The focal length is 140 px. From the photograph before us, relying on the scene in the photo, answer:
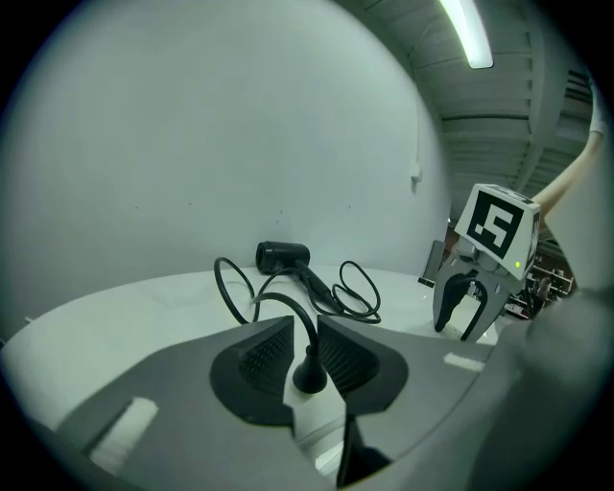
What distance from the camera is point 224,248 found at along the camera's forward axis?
1.015ft

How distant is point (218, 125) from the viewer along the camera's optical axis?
0.230 metres

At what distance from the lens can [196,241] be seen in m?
0.272

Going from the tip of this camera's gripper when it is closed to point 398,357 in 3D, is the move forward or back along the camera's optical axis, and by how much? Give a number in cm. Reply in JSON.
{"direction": "back", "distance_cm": 6.3}

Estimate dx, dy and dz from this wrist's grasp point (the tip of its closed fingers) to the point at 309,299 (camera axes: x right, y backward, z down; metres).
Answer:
(-0.002, -0.142, 0.045)

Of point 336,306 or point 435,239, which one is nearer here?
point 336,306

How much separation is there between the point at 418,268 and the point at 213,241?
62.57 inches

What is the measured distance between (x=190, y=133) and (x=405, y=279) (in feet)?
2.692

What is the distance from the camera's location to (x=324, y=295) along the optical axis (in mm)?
242

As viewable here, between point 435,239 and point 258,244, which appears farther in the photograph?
point 435,239

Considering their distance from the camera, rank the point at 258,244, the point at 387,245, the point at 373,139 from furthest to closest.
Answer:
the point at 387,245, the point at 373,139, the point at 258,244

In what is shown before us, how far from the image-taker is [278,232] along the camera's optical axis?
14.62 inches

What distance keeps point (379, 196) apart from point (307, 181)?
1.184ft

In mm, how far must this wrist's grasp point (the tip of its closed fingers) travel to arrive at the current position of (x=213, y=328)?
118

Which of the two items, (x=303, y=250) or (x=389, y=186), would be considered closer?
(x=303, y=250)

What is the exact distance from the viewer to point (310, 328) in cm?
9.9

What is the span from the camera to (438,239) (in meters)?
1.481

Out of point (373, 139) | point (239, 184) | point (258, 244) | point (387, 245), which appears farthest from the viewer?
point (387, 245)

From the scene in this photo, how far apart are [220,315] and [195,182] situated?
0.266 metres

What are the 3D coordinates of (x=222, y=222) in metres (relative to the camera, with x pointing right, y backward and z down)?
(-0.186, -0.293, -0.050)

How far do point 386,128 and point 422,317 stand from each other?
28.98 inches

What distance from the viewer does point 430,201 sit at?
0.978m

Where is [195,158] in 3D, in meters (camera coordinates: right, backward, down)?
(-0.229, -0.229, -0.180)

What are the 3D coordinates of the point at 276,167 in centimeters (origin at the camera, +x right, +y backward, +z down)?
(-7.2, -32.6, -19.2)

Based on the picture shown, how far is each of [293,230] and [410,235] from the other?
2.832 ft

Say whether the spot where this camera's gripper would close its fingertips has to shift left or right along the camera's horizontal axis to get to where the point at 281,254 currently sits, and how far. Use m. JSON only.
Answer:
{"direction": "left", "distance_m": 0.060}

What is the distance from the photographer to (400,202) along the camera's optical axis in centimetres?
67.9
